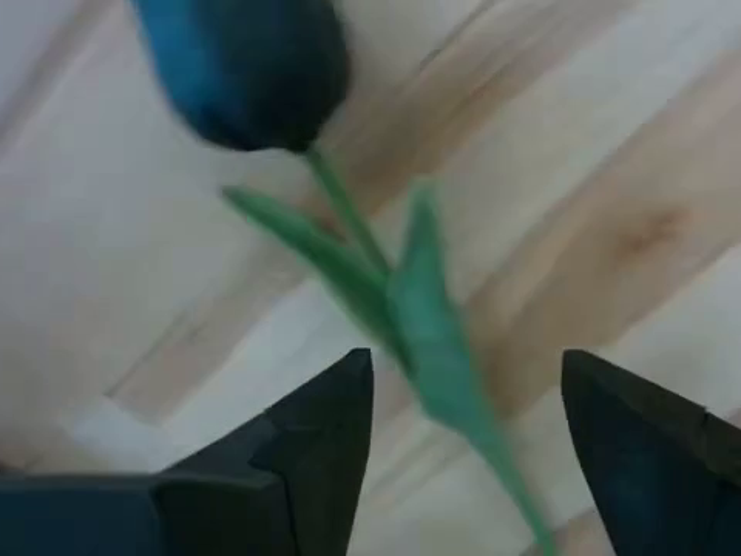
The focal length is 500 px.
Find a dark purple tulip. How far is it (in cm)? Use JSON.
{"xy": [250, 54], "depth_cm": 8.1}
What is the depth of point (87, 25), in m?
0.10
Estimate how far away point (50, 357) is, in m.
0.14
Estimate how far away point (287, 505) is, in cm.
5.8
